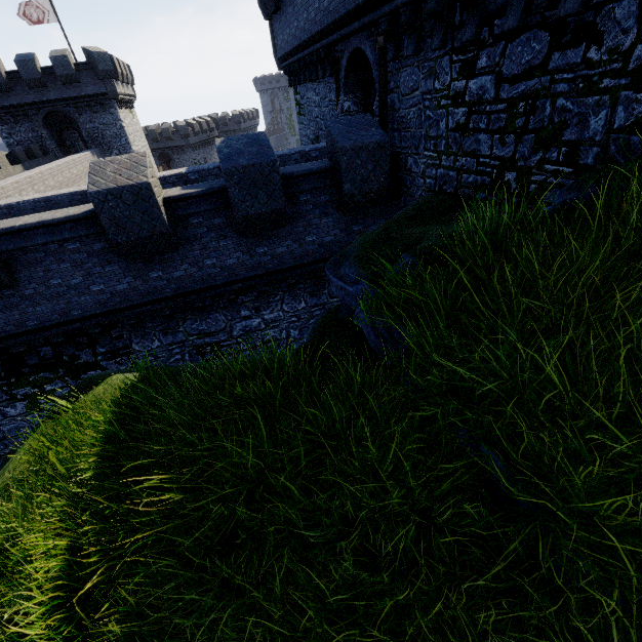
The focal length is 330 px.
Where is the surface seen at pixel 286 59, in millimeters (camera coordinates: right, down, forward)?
(-1715, -12996, 16422)

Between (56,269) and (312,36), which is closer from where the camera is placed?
(56,269)

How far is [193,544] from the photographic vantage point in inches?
120

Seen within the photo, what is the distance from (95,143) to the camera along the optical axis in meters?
30.3

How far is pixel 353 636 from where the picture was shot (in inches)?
94.7

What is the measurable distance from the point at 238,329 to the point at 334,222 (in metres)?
4.88

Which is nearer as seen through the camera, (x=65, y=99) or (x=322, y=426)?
(x=322, y=426)

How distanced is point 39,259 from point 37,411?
5.75 m

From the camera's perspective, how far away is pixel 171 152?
5435 centimetres

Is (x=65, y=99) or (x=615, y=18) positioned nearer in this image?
(x=615, y=18)

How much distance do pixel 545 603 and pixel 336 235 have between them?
30.0 feet

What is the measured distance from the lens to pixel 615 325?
2314 mm

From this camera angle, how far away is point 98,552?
10.8ft

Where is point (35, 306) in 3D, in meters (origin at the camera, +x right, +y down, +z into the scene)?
(-7.54, -0.39, 8.64)

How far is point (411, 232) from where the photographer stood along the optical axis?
586cm

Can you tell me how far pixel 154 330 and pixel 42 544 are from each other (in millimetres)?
7702

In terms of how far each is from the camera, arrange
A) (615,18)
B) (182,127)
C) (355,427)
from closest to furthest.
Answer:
(355,427), (615,18), (182,127)

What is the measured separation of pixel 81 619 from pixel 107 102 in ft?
125

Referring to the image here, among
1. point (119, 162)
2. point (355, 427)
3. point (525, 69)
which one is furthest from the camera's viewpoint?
point (119, 162)

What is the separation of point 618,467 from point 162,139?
6520 centimetres

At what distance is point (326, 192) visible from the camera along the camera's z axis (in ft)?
30.6

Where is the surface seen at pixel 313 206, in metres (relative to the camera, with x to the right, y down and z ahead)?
(-0.22, -3.28, 9.43)

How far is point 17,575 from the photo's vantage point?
332 centimetres
